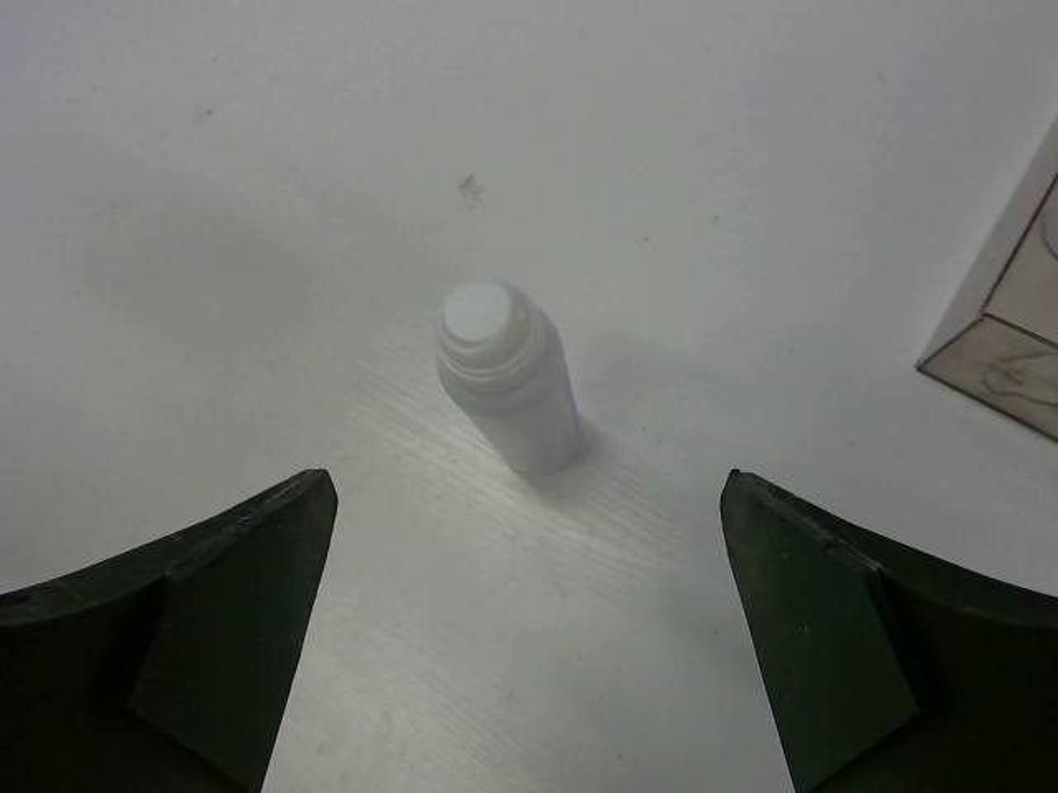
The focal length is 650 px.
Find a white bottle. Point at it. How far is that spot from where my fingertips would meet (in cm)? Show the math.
Where the fingertips would meet: at (523, 485), depth ≈ 14.9 cm
White bottle: at (501, 359), depth ≈ 19.1 cm
Ahead = object depth − fingertip depth = 19.1 − 14.9 = 4.2 cm
Right of the fingertips ≈ -0.6 cm
Down from the fingertips ≈ -3.1 cm
Distance = √(ahead² + right² + down²) = √(4.2² + (-0.6)² + (-3.1)²) = 5.3 cm
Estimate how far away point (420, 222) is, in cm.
37.8
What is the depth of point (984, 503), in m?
0.295
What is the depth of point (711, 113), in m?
0.375
